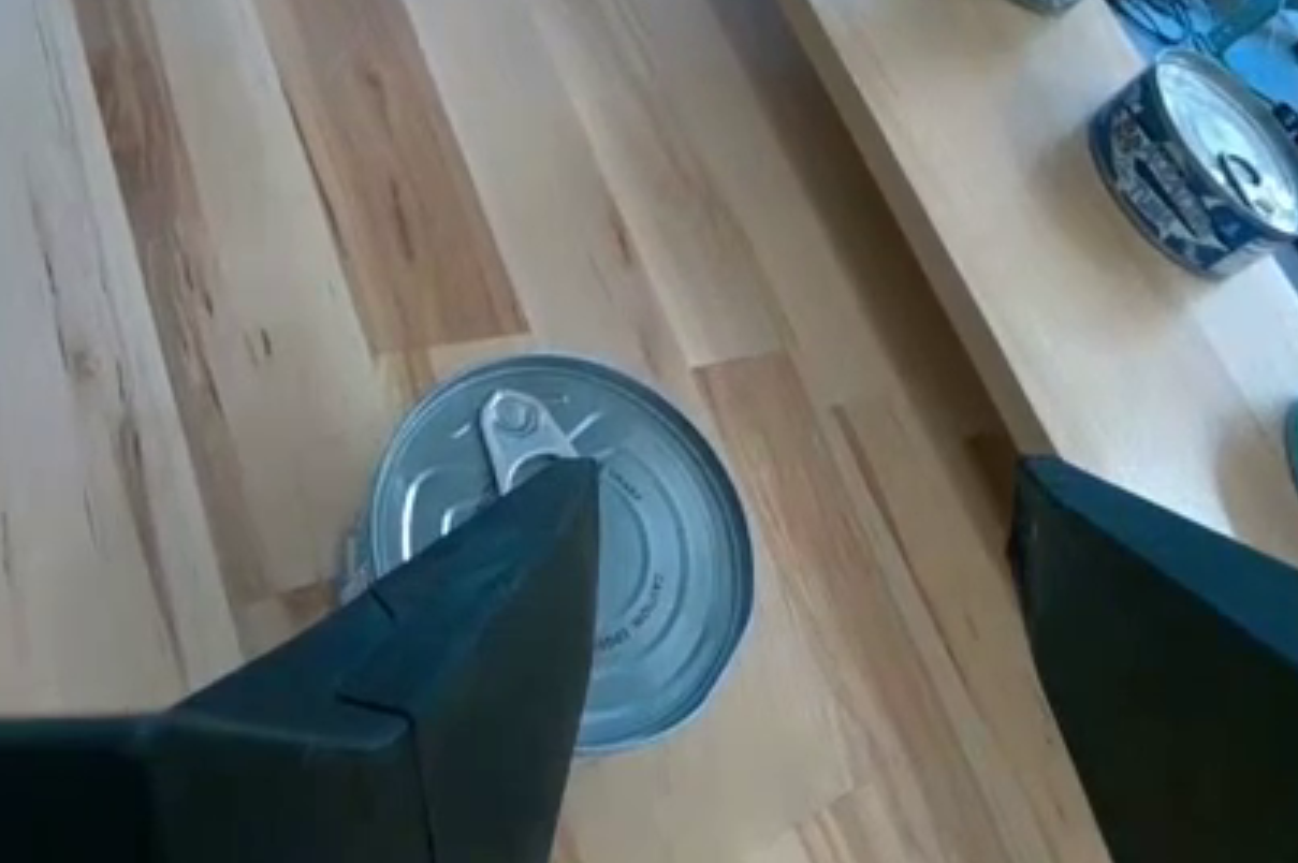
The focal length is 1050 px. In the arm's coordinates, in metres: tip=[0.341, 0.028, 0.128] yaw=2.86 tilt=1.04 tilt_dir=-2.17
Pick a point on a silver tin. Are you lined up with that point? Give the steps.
Silver tin: at (665, 561)
Spot straight below the gripper: (442, 761)
Error right in the image: about 0.034 m
Error up in the image: about 0.039 m
Image right, in the arm's axes = (cos(yaw), sin(yaw)) = (cos(2.86), sin(2.86)) = (-0.961, 0.278)
Image up, in the arm's axes = (-sin(yaw), cos(yaw)) = (-0.278, -0.961)
Move = error right * image right + error up * image up = 0.034 * (-0.961, 0.278) + 0.039 * (-0.278, -0.961) = (-0.044, -0.028) m
Goal = tip + move = (0.341, 0.028) + (-0.044, -0.028) = (0.297, 0.000) m
Distance to move = sqrt((-0.044)^2 + (-0.028)^2) = 0.052 m
Lined up (within 0.02 m)? 0.052 >= 0.02, so no
